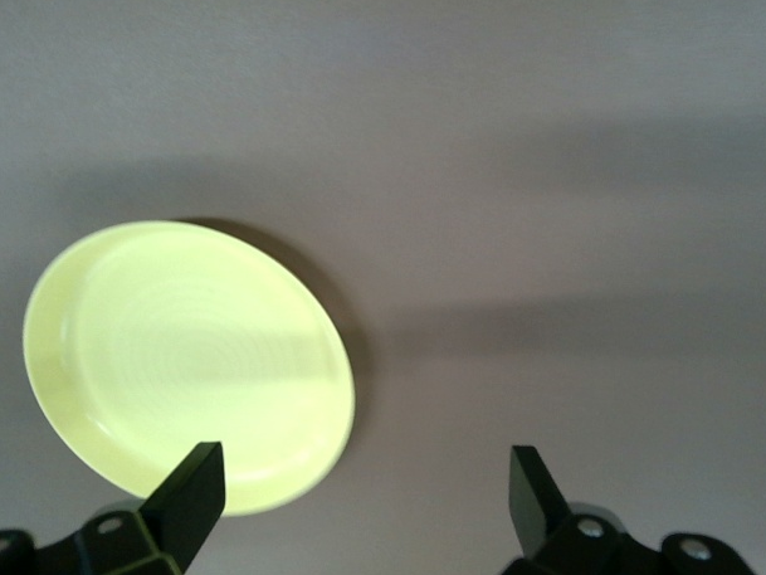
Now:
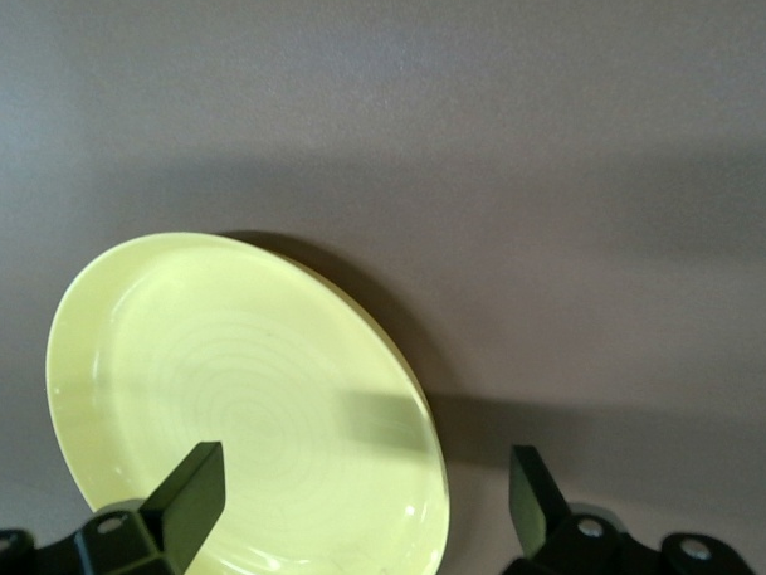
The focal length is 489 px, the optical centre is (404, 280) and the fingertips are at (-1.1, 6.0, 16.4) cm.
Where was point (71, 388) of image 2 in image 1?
[46, 361]
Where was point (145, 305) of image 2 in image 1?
[107, 284]
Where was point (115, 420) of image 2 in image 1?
[85, 380]
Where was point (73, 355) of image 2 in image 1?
[46, 335]
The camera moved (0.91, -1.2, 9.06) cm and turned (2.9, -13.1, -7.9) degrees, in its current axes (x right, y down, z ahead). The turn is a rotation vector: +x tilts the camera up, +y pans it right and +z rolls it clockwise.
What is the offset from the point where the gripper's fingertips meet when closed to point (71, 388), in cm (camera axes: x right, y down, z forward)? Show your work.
Match in image 1: (46, 361)
Lens distortion: small
Corrected for the turn = (46, 361) rotated by (-2.9, 13.1, 7.9) degrees = (185, 338)
Shift in x = 185 - 71 = 114 px
Pixels from centre = 185 - 404 = -219 px
Depth = (focal length * move right - pixels from centre * move ahead) / shift = (489 * 0.91 - (-219) * 9.06) / 114 = (444.99 - (-1984.14)) / 114 = 2429.13 / 114 = 21.3 cm
Right of the camera ~ -14.8 cm
Down from the camera ~ 4.8 cm
Offset = (right, down, depth) - fingertips = (-14.8, 4.8, 21.3) - (-1.1, 6.0, 16.4) = (-13.7, -1.2, 4.9) cm
Would closing now pinch that exact spot? no
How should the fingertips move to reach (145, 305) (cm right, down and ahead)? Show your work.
Match in image 1: (107, 284)
Lens distortion: small
Corrected for the turn = (107, 284) rotated by (-2.9, 13.1, 7.9) degrees = (244, 278)
Shift in x = 244 - 145 = 99 px
Pixels from centre = 244 - 404 = -160 px
Depth = (focal length * move right - pixels from centre * move ahead) / shift = (489 * 0.91 - (-160) * 9.06) / 99 = (444.99 - (-1449.6)) / 99 = 1894.59 / 99 = 19.1 cm
Right of the camera = (x - centre x) * depth / focal length = (145 - 404) * 19.1 / 489 = -10.1 cm
Down from the camera = (y - centre y) * depth / focal length = (305 - 280) * 19.1 / 489 = 1.0 cm
Offset = (right, down, depth) - fingertips = (-10.1, 1.0, 19.1) - (-1.1, 6.0, 16.4) = (-9.0, -5.0, 2.7) cm
Would closing now pinch that exact spot? no
